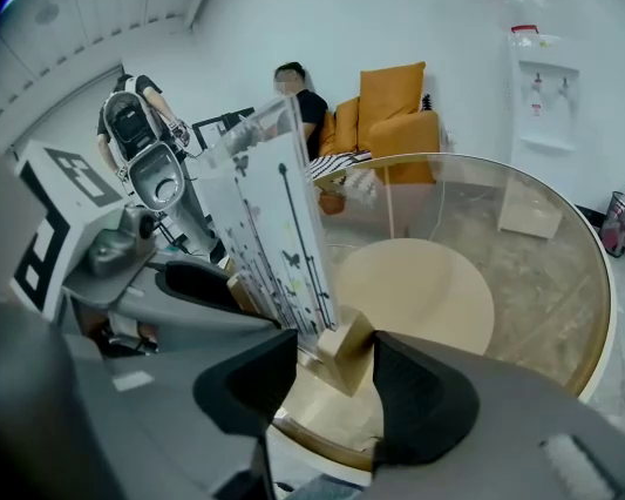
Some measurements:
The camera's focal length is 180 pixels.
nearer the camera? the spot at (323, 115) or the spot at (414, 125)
the spot at (414, 125)
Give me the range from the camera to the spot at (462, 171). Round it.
approximately 31 centimeters
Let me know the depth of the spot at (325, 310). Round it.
approximately 10 centimeters
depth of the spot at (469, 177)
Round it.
approximately 30 centimeters
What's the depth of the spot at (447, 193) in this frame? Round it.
approximately 37 centimeters
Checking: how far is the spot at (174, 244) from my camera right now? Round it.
approximately 202 centimeters
